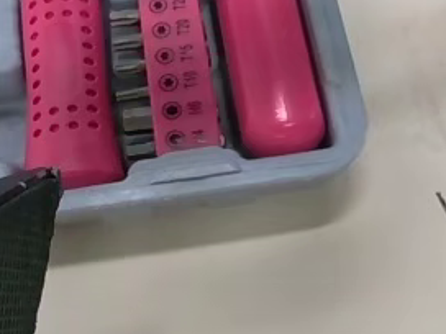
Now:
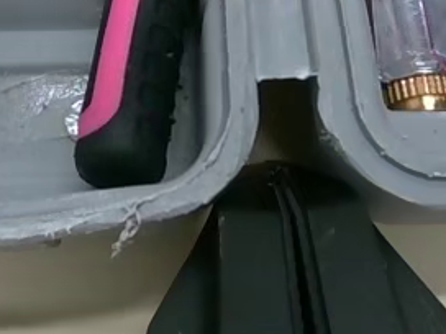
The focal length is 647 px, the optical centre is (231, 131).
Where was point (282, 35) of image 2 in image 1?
out of view
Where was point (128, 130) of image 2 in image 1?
out of view
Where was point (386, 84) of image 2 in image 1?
out of view
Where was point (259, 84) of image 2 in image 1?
out of view
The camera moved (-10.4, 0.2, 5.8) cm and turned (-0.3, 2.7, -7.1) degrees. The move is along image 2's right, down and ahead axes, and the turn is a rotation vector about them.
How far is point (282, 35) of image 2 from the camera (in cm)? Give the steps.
Match in image 1: out of view, so can't triangulate
Depth: about 8.9 cm
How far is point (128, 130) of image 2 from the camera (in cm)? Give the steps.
Match in image 1: out of view, so can't triangulate
Depth: about 8.2 cm
